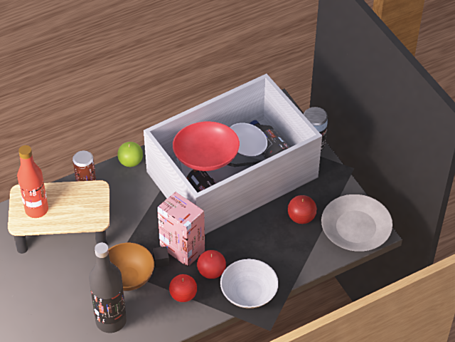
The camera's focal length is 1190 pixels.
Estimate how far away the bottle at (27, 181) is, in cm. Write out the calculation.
Actual size ≈ 5.7 cm
Edges: (19, 183), (42, 179)
Size in the image = √((42 − 19)² + (183 − 179)²) = 23 px
Depth = focal length × actual size ÷ size in the image = 1190 × 5.7 ÷ 23 = 294.9 cm
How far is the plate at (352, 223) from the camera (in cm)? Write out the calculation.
Actual size ≈ 18.2 cm
Edges: (321, 223), (392, 223)
Size in the image = 392 − 321 = 71 px
Depth = focal length × actual size ÷ size in the image = 1190 × 18.2 ÷ 71 = 305.0 cm
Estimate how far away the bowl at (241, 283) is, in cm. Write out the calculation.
Actual size ≈ 14.1 cm
Edges: (220, 283), (277, 283)
Size in the image = 277 − 220 = 57 px
Depth = focal length × actual size ÷ size in the image = 1190 × 14.1 ÷ 57 = 294.4 cm
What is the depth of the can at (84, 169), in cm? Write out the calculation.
Actual size ≈ 7.8 cm
Edges: (81, 150), (86, 180)
Size in the image = √((86 − 81)² + (180 − 150)²) = 30 px
Depth = focal length × actual size ÷ size in the image = 1190 × 7.8 ÷ 30 = 309.4 cm
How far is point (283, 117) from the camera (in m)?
3.21
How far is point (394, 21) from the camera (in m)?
4.23
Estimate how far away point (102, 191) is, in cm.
306.4
